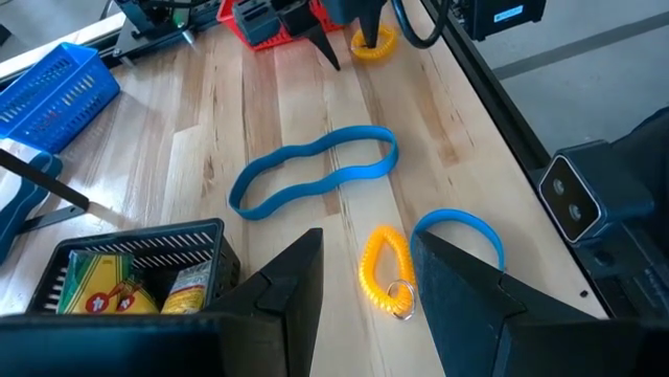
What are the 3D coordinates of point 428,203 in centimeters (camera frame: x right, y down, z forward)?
(6.9, 0.9, 25.5)

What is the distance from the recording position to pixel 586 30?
1.33 meters

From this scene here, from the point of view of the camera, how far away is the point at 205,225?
23.6cm

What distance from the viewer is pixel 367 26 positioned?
33.4 cm

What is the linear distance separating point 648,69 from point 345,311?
1512 mm

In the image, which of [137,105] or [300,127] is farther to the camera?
[137,105]

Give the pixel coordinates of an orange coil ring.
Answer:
(386, 274)

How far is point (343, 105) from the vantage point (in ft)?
1.10

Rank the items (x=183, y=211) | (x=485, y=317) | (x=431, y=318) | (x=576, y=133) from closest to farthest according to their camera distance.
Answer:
(x=485, y=317), (x=431, y=318), (x=183, y=211), (x=576, y=133)

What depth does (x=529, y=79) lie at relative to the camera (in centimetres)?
127.8

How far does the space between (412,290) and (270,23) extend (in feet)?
0.78

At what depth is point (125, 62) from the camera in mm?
501

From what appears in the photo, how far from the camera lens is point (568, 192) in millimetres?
192

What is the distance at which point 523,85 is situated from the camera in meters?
1.27

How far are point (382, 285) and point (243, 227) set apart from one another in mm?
132

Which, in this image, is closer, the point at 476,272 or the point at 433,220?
the point at 476,272

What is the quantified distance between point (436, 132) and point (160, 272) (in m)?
0.26

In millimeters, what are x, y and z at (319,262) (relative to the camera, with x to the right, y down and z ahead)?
(-5, 19, 91)
